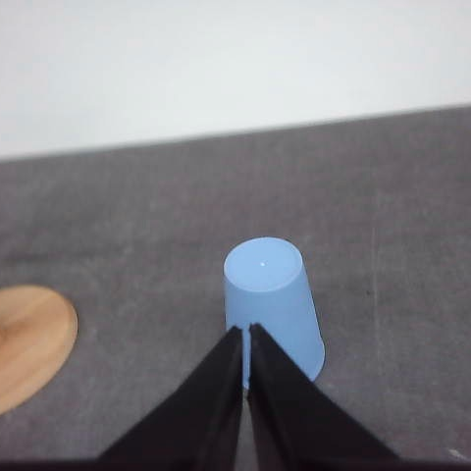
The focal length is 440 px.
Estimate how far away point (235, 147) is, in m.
0.682
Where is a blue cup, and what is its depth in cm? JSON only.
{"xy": [266, 282], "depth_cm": 30.2}
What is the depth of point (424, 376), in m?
0.351
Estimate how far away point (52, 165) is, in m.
0.708
